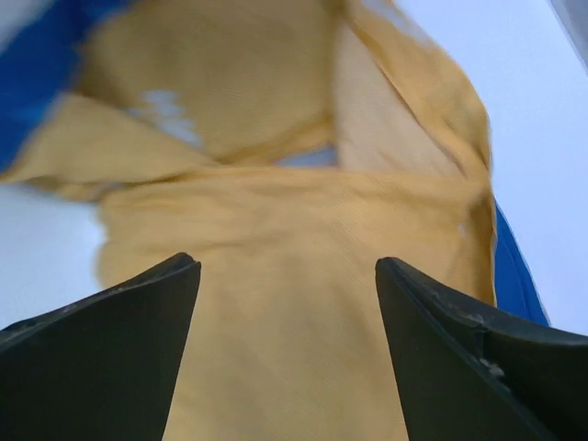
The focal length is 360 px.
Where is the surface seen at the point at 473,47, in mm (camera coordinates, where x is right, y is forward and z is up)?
(160, 313, 149)

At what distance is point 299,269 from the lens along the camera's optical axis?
284 millimetres

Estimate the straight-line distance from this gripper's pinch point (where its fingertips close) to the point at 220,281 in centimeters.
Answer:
14.3

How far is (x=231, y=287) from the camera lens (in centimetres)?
27.9

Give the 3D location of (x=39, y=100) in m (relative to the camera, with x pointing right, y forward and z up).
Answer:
(-0.195, 0.277, 0.091)

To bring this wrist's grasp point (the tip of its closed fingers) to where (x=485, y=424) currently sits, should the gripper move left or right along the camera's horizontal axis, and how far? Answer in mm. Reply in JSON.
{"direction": "right", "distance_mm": 42}

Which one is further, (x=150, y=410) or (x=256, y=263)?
(x=256, y=263)

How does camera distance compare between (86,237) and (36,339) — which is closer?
(36,339)

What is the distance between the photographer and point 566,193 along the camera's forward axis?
312mm

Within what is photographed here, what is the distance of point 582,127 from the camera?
0.316 m

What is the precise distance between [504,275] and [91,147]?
351mm

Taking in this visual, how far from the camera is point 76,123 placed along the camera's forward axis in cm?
28.2

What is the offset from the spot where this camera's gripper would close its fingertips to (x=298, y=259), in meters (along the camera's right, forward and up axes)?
(0.008, 0.136, -0.014)

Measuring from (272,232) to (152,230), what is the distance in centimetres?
9.4

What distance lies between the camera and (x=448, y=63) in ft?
1.018

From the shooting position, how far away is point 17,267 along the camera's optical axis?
273mm

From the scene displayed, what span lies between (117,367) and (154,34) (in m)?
0.289

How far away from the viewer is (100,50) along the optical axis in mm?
288

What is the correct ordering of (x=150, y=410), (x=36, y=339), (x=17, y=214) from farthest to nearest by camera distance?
(x=17, y=214) > (x=150, y=410) > (x=36, y=339)

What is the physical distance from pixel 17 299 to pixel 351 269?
0.844 feet

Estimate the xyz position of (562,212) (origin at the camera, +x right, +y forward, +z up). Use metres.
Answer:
(0.236, 0.310, 0.004)

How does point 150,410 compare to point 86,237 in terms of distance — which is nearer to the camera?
point 150,410

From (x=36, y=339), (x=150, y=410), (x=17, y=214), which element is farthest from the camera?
(x=17, y=214)

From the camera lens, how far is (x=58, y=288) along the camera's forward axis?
0.897 feet

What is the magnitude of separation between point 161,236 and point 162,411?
0.615 ft

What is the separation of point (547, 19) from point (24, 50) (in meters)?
0.441

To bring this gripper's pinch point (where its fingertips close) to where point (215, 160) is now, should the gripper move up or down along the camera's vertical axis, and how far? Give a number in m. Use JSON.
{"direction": "up", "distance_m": 0.065}
